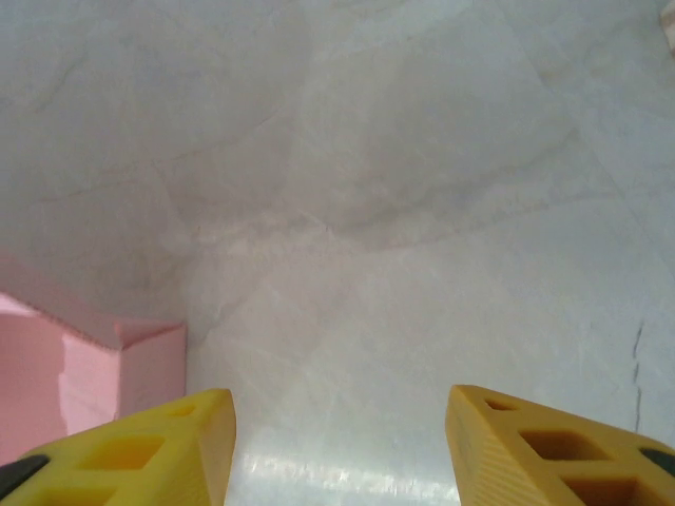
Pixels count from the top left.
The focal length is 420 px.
the spot at pixel (x=575, y=22) depth estimate ... 14 cm
depth order the spot at pixel (x=49, y=348) vs the spot at pixel (x=323, y=202) - farther ... the spot at pixel (x=49, y=348)
the spot at pixel (x=547, y=117) distance to camera ... 14 cm
the spot at pixel (x=563, y=368) range from camera ... 14 cm
extra camera distance the spot at pixel (x=244, y=291) compared to the spot at pixel (x=522, y=51) ... 3 cm
3D dist the spot at pixel (x=244, y=291) to the spot at pixel (x=563, y=368) ... 12 cm
3D dist the spot at pixel (x=575, y=22) to the spot at pixel (x=49, y=348) ... 26 cm
Distance (the spot at pixel (x=547, y=117), the spot at pixel (x=323, y=202)) ... 9 cm
